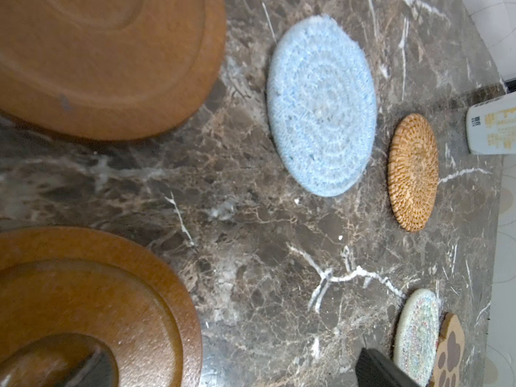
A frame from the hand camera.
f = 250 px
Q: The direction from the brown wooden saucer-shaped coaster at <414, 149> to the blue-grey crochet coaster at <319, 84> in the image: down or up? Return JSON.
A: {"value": "up"}
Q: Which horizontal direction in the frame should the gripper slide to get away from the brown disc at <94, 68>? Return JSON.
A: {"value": "right"}
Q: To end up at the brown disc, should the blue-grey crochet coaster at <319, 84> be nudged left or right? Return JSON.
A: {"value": "left"}
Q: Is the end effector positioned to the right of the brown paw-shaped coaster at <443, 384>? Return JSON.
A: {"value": false}
